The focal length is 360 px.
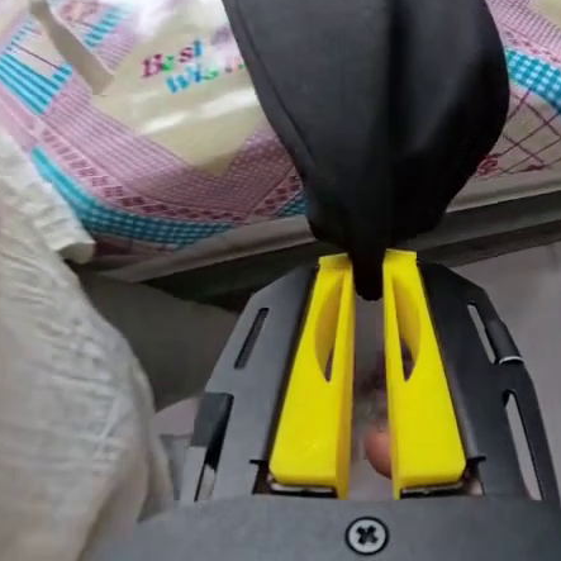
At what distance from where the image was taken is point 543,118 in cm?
18.9

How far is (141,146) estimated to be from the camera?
0.812ft

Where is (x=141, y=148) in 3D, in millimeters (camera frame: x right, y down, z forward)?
(-105, -92, 247)

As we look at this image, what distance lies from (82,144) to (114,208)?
0.07 m

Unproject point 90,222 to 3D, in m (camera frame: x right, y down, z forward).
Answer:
(-0.149, -0.042, 0.263)

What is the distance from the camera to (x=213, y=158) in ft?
0.76

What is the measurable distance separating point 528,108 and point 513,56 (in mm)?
47

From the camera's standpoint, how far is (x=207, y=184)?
0.798ft

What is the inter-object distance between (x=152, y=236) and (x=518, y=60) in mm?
303

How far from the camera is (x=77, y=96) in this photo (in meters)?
0.28

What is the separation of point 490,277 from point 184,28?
967mm

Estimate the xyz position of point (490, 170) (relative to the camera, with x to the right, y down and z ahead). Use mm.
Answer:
(162, -89, 240)

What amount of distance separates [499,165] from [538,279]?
0.86 meters

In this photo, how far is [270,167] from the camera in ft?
0.77

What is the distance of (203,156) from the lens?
233 mm

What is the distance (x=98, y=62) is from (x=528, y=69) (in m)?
0.36

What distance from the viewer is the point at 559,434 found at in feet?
2.59

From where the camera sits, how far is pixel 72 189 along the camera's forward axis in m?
0.26
